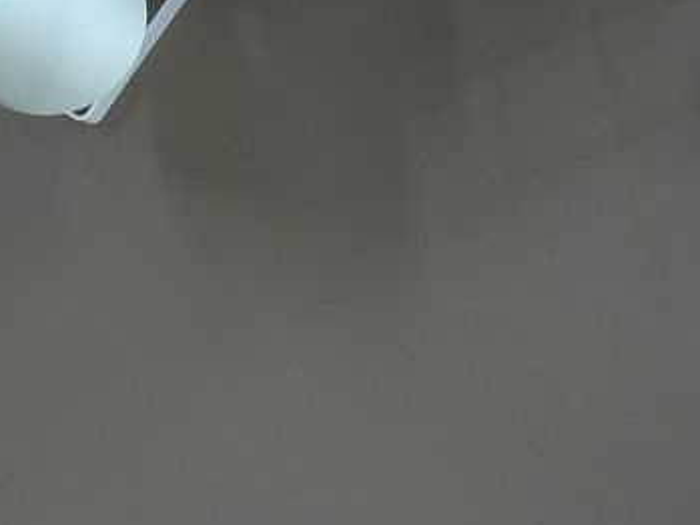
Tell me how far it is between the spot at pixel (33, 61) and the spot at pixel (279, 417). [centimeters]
That's roughly 20.8 centimeters.
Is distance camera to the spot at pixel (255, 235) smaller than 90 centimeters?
Yes.
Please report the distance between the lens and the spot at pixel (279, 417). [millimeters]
Somewhere near 441 millimeters.
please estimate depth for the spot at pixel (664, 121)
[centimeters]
It's about 41.7 centimeters away.
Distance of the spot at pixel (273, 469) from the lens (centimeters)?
The depth is 44.1 centimeters.
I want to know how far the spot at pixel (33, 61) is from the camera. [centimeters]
I'd say 29.9 centimeters.
